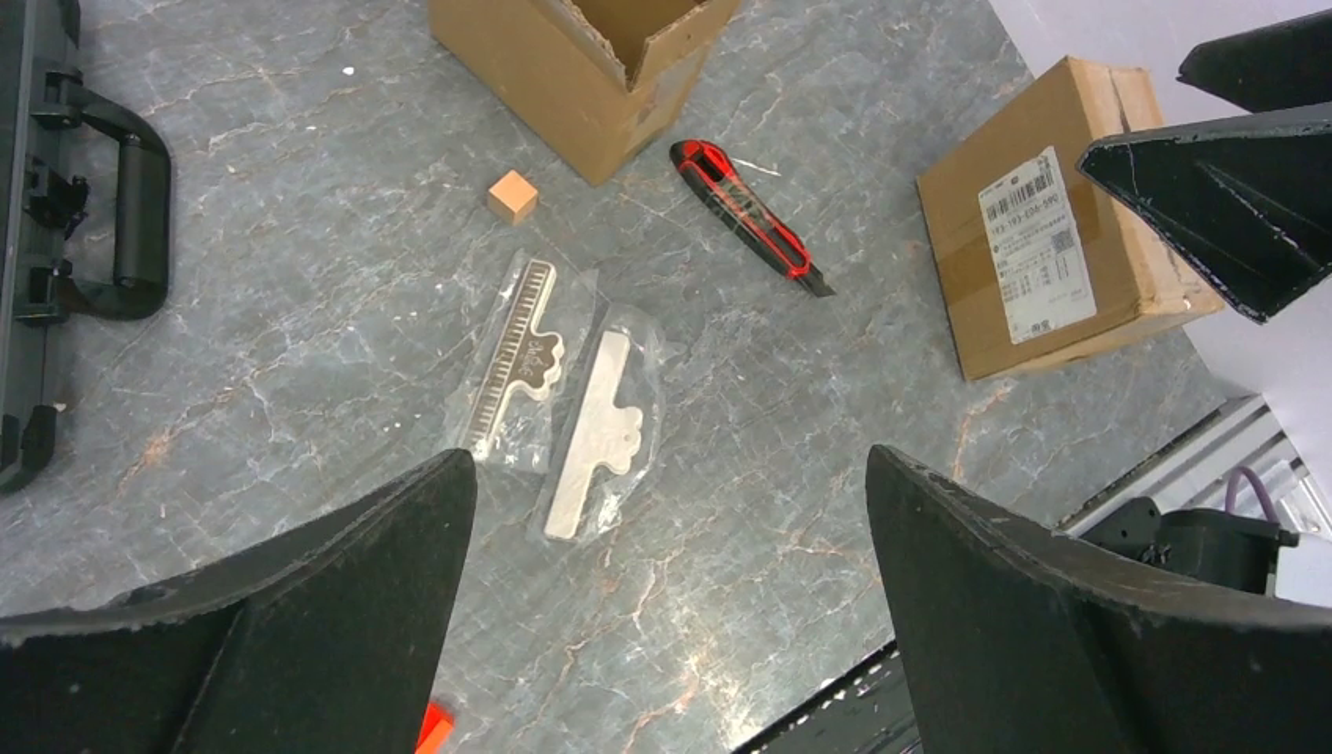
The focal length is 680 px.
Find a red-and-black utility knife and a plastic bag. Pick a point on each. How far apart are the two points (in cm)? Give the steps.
Red-and-black utility knife: pixel (701, 161), depth: about 54.1 cm
Plastic bag: pixel (539, 322), depth: about 48.1 cm
Offset in the image plane: about 17.8 cm
Depth offset = 54.1 - 48.1 = 6.0 cm
Distance = sqrt(offset in the image plane^2 + depth offset^2) = sqrt(17.8^2 + 6.0^2) = 18.8 cm
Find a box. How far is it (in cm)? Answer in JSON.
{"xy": [1065, 281], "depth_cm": 47.7}
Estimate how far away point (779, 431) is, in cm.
51.7
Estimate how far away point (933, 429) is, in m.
0.557
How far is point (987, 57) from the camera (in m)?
0.693
